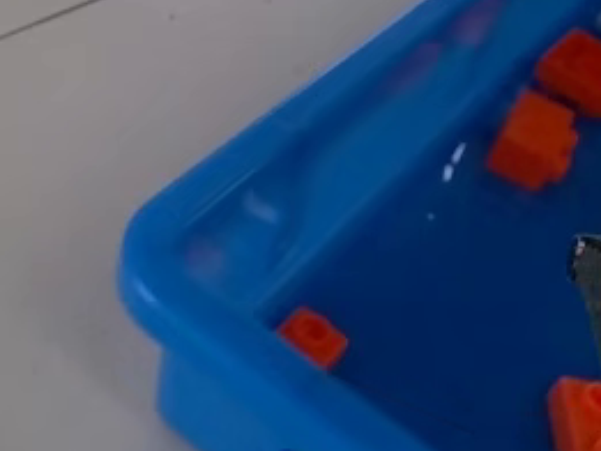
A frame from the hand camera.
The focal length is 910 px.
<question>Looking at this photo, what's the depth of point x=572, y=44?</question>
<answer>It's roughly 35.2 cm from the lens.</answer>
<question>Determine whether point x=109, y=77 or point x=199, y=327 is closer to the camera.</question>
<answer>Point x=199, y=327, I think.</answer>
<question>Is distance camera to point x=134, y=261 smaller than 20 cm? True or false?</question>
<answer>True.</answer>
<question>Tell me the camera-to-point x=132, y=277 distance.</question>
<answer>Approximately 17.0 cm.</answer>
